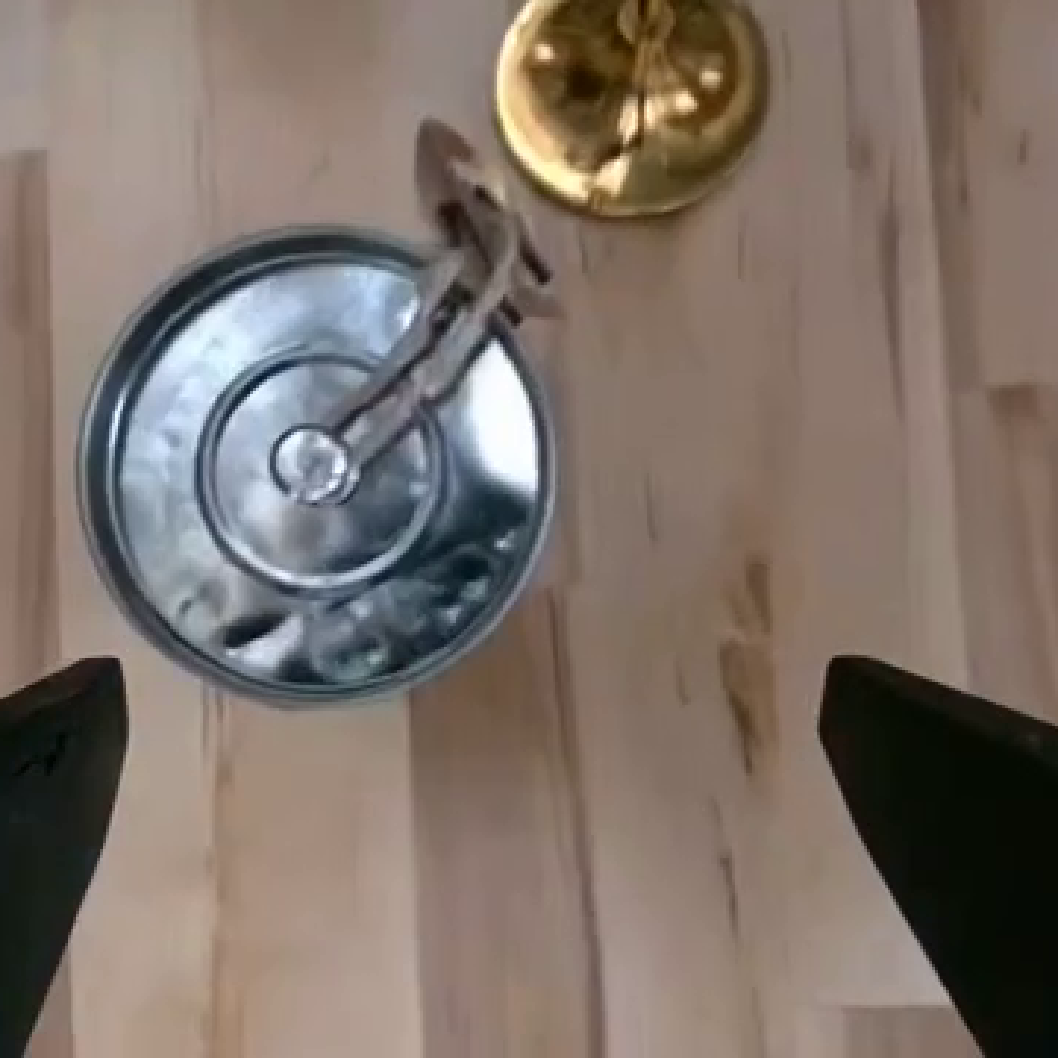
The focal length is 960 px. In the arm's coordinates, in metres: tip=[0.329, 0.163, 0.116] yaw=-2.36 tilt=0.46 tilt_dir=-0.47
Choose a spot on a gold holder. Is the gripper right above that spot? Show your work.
Gold holder: at (630, 74)
Where the gripper would land: (526, 647)
Gap right in the picture ≈ 0.026 m
Gap up in the picture ≈ 0.135 m
Picture right, in the arm's axes = (cos(yaw), sin(yaw)) = (cos(-2.36), sin(-2.36)) = (-0.710, -0.704)
Picture up, in the arm's axes = (-sin(yaw), cos(yaw)) = (0.704, -0.710)
Move = gap right × picture right + gap up × picture up = 0.026 × (-0.710, -0.704) + 0.135 × (0.704, -0.710) = (0.077, -0.114) m
Goal = tip + move = (0.329, 0.163) + (0.077, -0.114) = (0.406, 0.049) m
Distance to move = √(0.077² + (-0.114)²) = 0.138 m
Lined up (within 0.02 m)? 0.138 ≥ 0.02, so no
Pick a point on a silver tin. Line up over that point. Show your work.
Silver tin: at (315, 603)
Where the gripper would land: (526, 647)
Gap right in the picture ≈ -0.030 m
Gap up in the picture ≈ 0.010 m
Picture right, in the arm's axes = (cos(yaw), sin(yaw)) = (cos(-2.36), sin(-2.36)) = (-0.710, -0.704)
Picture up, in the arm's axes = (-sin(yaw), cos(yaw)) = (0.704, -0.710)
Move = gap right × picture right + gap up × picture up = -0.030 × (-0.710, -0.704) + 0.010 × (0.704, -0.710) = (0.028, 0.014) m
Goal = tip + move = (0.329, 0.163) + (0.028, 0.014) = (0.357, 0.177) m
Distance to move = √(0.028² + 0.014²) = 0.031 m
Already lined up (within 0.02 m)? 0.031 ≥ 0.02, so no
